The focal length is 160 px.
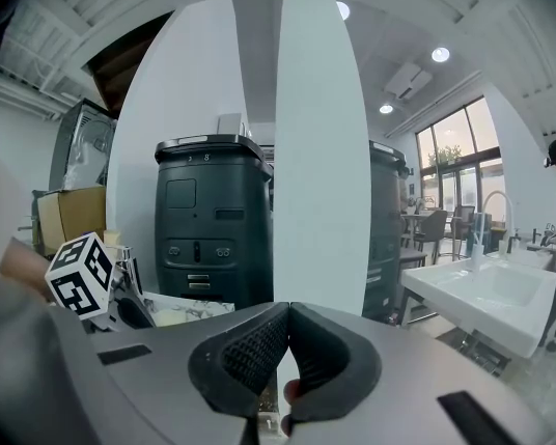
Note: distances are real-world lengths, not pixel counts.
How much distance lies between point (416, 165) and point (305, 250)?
6368 millimetres

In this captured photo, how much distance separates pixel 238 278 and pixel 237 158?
1.701 feet

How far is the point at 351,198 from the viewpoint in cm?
30.4

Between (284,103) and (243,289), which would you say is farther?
(243,289)

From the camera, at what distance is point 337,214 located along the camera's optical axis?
0.306 m

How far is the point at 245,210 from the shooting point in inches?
25.99

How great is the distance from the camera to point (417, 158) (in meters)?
4.079

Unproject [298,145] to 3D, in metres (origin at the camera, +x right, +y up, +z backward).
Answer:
(0.040, 0.157, -0.300)

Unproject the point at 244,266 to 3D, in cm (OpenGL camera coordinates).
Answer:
(-14.7, -18.7, -65.7)

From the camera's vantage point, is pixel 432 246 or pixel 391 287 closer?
pixel 391 287

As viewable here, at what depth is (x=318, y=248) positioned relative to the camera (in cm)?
31.0

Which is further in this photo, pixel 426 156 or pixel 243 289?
pixel 426 156

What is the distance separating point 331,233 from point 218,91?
2212 millimetres

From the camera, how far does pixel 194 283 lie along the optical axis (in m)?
0.630

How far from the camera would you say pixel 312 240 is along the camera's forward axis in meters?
0.310

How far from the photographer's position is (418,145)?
3.955 m

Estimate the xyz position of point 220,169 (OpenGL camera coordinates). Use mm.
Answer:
(-246, 225, -637)

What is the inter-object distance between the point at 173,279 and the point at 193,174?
478mm

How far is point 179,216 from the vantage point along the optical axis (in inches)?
24.83

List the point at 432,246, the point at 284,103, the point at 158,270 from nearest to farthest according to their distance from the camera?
1. the point at 284,103
2. the point at 158,270
3. the point at 432,246

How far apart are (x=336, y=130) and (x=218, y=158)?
0.514 meters

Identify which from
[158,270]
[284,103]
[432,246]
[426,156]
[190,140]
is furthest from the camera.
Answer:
[426,156]

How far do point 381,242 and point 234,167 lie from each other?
0.762 metres
